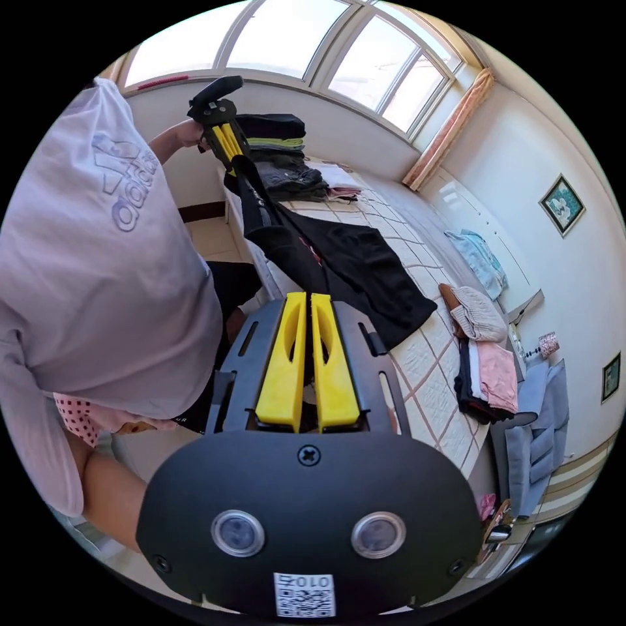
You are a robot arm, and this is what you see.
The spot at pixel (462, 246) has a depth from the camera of 133 centimetres.
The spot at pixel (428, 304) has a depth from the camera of 63 centimetres.
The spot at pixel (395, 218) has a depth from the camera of 99 centimetres.
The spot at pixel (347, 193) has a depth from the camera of 76 centimetres.
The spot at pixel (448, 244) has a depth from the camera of 127 centimetres.
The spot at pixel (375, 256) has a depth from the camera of 64 centimetres.
